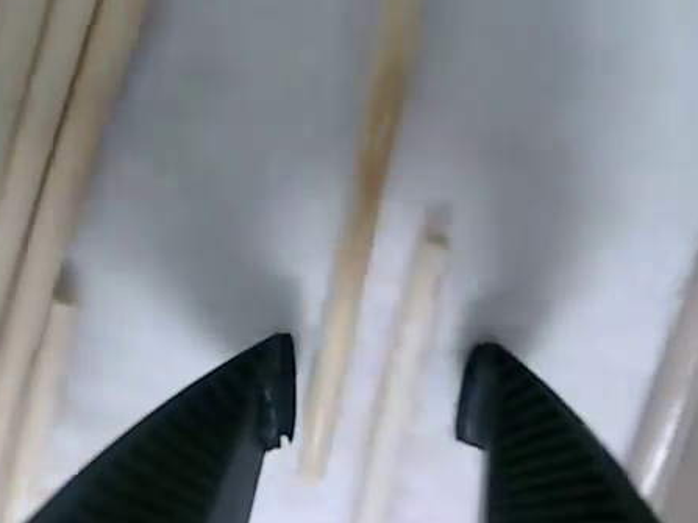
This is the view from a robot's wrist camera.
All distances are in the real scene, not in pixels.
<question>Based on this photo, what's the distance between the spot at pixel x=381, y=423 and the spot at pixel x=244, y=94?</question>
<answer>6.4 cm.</answer>
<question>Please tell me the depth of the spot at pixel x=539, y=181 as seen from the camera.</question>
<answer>11.6 cm.</answer>
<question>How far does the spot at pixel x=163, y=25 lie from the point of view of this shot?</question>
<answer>10.6 cm.</answer>
